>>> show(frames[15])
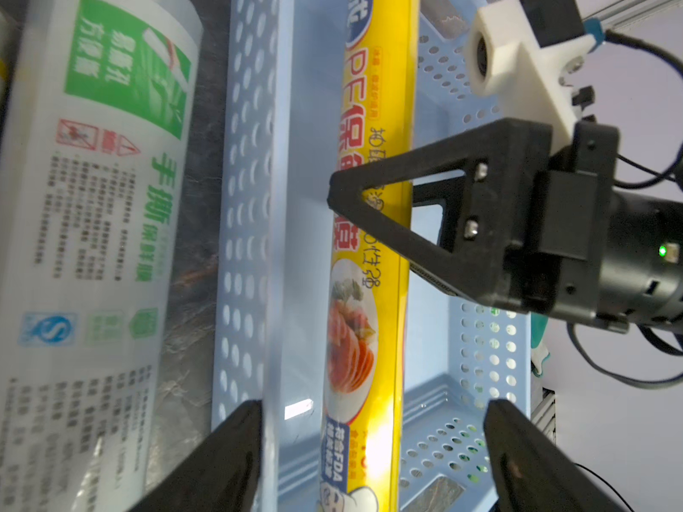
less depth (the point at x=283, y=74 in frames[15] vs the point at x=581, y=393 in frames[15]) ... point at x=283, y=74 in frames[15]
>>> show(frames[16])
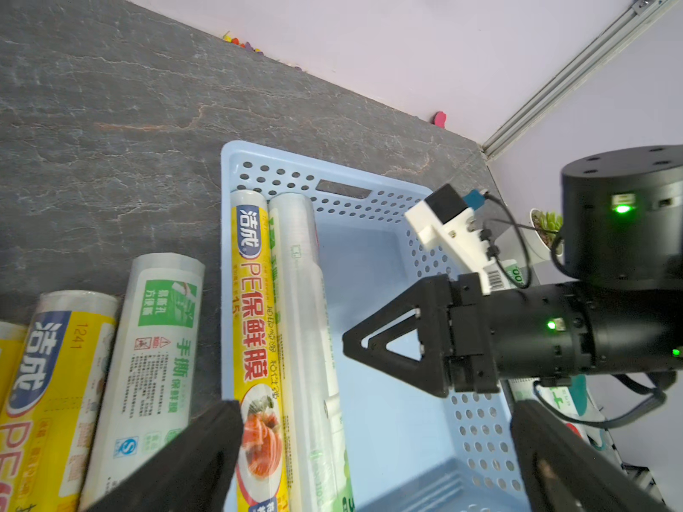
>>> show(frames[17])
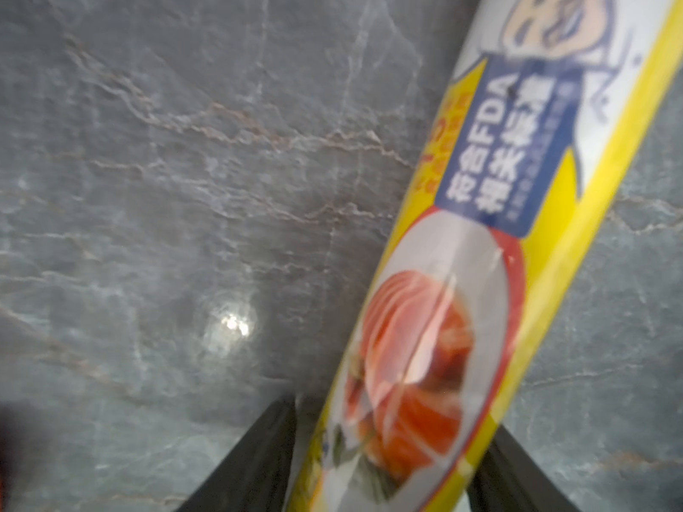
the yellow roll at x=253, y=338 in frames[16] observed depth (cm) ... 23.6
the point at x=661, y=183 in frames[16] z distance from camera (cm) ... 11.0
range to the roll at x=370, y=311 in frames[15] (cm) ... 11.7
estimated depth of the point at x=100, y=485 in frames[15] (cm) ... 9.9
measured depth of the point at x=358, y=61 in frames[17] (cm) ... 7.5
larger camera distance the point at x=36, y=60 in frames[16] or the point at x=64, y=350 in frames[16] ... point at x=36, y=60 in frames[16]
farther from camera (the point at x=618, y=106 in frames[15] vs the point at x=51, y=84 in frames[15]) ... point at x=618, y=106 in frames[15]
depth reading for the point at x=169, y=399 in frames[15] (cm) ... 15.0
